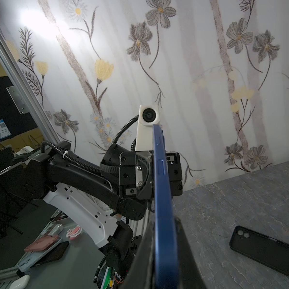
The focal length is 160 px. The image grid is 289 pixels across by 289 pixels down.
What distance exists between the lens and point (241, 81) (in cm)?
58.9

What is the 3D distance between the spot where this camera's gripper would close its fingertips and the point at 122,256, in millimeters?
427

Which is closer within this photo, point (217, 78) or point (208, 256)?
point (208, 256)

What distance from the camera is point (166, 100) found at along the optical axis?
0.66 metres

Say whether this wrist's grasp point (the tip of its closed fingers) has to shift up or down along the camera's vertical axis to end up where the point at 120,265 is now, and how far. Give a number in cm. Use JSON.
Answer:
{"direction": "down", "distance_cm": 25.5}

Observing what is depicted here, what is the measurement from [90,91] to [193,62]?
0.42m

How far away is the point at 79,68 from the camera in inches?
25.71

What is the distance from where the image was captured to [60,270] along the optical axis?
65.2 centimetres

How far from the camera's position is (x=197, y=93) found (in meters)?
0.63

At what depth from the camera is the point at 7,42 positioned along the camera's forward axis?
651 mm

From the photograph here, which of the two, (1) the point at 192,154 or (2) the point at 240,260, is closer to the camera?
(2) the point at 240,260

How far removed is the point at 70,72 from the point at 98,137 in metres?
0.26

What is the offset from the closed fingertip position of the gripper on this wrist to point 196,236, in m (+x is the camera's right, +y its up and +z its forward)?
(0.163, -0.239, 0.437)

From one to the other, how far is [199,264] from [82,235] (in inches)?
20.83

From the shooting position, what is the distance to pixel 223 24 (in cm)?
53.2

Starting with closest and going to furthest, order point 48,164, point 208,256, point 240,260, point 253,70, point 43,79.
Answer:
point 48,164
point 240,260
point 208,256
point 253,70
point 43,79

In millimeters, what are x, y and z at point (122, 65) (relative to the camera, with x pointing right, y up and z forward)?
(-79, 282, 629)

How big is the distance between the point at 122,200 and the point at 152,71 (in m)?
0.47

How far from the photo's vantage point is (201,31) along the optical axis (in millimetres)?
551

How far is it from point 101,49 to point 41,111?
1.158 feet

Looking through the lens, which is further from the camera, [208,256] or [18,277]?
[18,277]

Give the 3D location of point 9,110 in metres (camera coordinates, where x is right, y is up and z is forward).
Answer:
(-0.561, 0.136, 0.761)

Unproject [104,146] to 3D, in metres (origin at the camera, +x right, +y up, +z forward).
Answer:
(-0.172, -0.007, 0.764)

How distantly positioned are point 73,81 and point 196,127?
1.732 ft

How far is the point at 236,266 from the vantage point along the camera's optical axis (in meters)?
0.41

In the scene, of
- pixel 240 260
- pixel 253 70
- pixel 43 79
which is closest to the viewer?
pixel 240 260

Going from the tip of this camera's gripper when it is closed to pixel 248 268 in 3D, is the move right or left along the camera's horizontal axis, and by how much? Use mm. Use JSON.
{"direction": "right", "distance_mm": 256}
